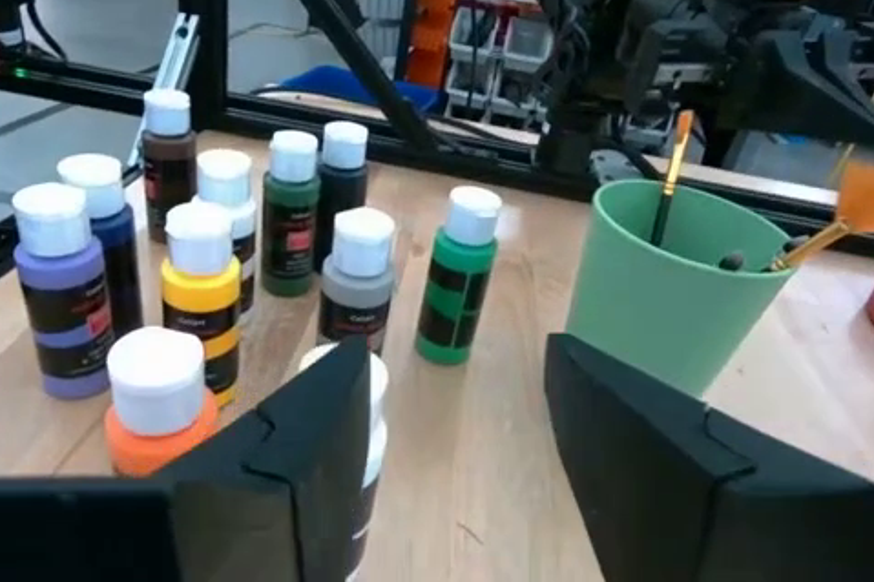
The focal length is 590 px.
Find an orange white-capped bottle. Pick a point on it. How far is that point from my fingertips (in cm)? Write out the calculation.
Where the fingertips would meet: at (457, 358), depth ≈ 10.9 cm
Orange white-capped bottle: at (163, 411), depth ≈ 17.0 cm
Forward = object depth - fingertip depth = 17.0 - 10.9 = 6.1 cm
Right of the fingertips ≈ -7.9 cm
Down from the fingertips ≈ 2.6 cm
Straight-line distance = √(forward² + right² + down²) = √(6.1² + (-7.9)² + 2.6²) = 10.3 cm
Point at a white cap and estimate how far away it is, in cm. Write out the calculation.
Pixel: (159, 354)
Edges: (155, 327), (155, 435)
Span in the image = 435 - 327 = 108 px
Actual span ≈ 3.2 cm
Depth = focal length · actual span / span in the image = 590 · 3.2 / 108 = 17.5 cm
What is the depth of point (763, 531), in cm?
5.1
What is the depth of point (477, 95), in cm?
214.6
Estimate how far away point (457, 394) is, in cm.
31.9
